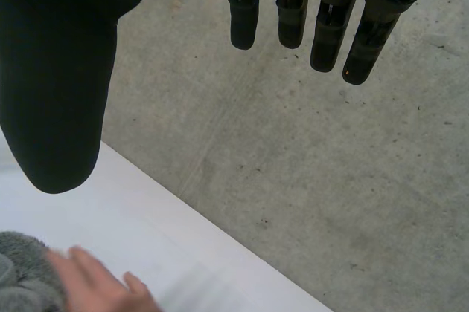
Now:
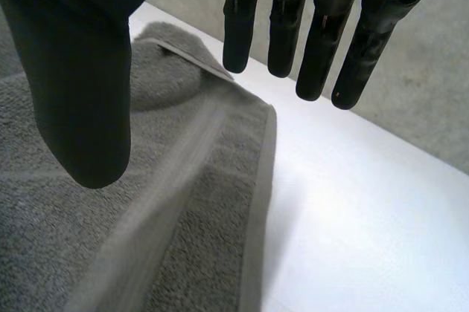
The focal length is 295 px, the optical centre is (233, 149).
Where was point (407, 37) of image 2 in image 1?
[350, 225]
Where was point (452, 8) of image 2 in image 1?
[384, 208]
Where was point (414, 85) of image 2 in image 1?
[358, 270]
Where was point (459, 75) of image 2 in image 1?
[397, 267]
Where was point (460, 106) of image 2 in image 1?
[402, 298]
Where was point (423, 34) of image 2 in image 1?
[364, 225]
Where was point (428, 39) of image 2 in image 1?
[368, 230]
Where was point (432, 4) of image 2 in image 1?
[369, 201]
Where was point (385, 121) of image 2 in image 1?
[333, 302]
